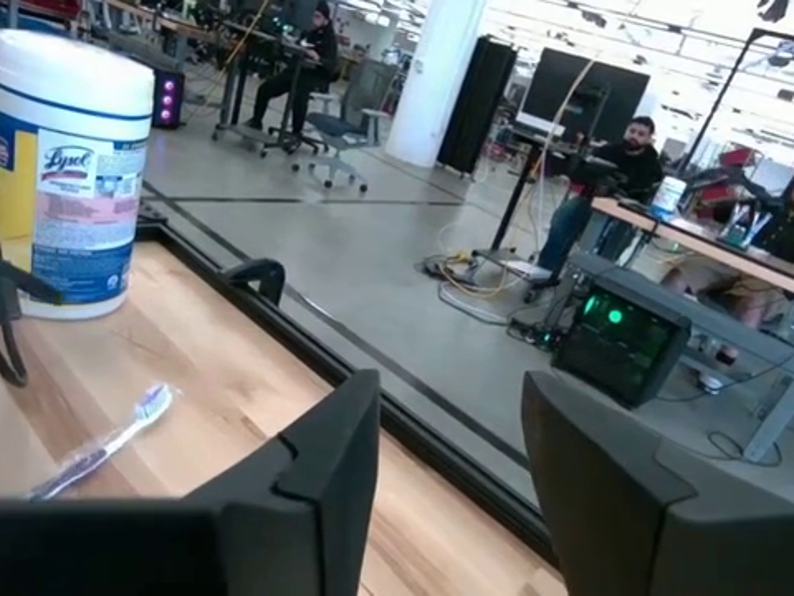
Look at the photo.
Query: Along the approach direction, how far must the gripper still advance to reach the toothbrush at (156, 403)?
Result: 0.257 m
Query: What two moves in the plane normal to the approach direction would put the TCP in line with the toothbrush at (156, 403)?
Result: Left: 0.196 m; down: 0.160 m
